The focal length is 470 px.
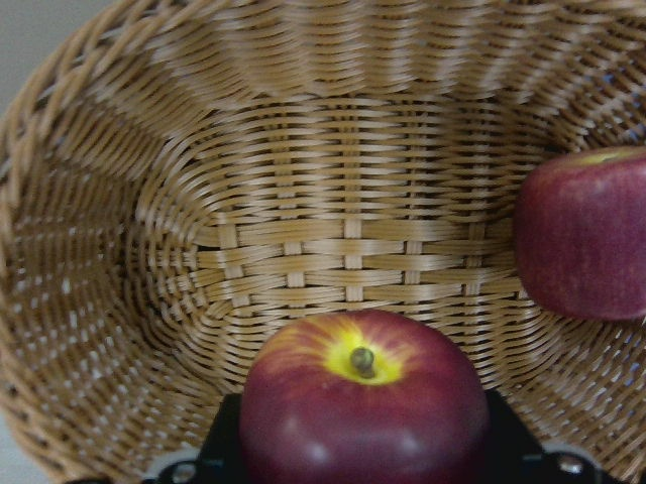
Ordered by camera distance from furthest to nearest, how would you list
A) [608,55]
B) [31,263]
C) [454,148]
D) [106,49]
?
1. [454,148]
2. [608,55]
3. [31,263]
4. [106,49]

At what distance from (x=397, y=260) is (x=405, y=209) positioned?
28 mm

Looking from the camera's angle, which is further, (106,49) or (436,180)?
(436,180)

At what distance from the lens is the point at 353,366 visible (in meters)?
0.141

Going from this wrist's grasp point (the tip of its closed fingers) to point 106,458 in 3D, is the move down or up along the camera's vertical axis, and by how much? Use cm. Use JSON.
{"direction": "down", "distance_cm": 3.3}

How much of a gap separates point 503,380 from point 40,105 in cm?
26.5

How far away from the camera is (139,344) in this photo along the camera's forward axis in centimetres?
23.7

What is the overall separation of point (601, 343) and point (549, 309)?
7.7cm

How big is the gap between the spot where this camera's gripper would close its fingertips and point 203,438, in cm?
10.8

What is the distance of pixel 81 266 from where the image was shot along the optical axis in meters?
0.211

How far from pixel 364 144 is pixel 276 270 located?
0.258 ft

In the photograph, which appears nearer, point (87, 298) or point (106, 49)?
point (106, 49)

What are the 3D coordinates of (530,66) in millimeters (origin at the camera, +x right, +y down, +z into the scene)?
(96, -82, 219)

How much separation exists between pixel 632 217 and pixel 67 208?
0.231 m

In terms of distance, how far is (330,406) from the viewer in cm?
12.4

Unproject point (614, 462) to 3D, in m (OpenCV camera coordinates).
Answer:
(0.144, 0.110, 0.232)

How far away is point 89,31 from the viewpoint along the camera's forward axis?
16.1cm

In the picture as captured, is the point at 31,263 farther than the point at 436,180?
No

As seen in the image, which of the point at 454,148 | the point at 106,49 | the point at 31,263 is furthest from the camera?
the point at 454,148

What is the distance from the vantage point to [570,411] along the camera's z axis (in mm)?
259

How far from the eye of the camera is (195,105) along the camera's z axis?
8.42 inches

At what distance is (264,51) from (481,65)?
3.96 inches

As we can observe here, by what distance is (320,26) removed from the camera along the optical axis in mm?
190

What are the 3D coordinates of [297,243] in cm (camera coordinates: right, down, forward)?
(-1.4, 0.1, 24.2)

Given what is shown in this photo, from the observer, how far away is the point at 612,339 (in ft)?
0.885

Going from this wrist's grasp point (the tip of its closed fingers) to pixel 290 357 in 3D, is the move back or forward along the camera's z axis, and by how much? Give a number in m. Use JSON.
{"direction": "back", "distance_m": 0.021}

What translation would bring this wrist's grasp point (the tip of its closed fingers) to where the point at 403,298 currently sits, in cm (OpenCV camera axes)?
(3.0, -2.7, 9.3)
